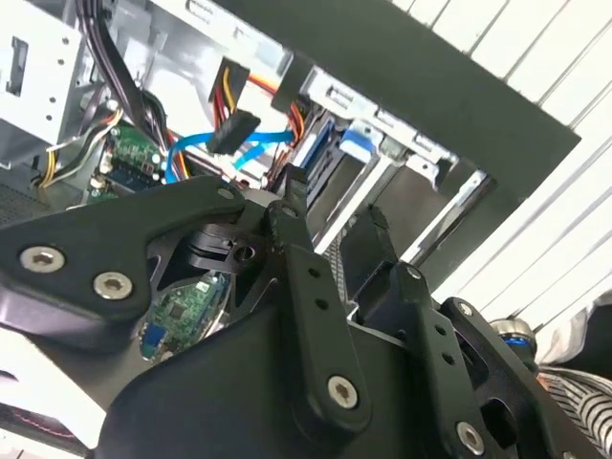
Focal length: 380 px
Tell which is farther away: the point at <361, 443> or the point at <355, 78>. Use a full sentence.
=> Of the point at <361, 443> and the point at <355, 78>, the more remote from the camera is the point at <355, 78>.
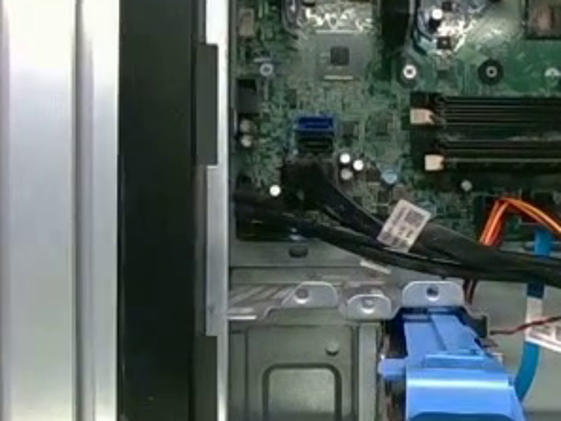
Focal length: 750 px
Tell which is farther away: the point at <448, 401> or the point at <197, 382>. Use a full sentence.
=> Of the point at <448, 401> and the point at <197, 382>, the more remote from the camera is the point at <197, 382>.
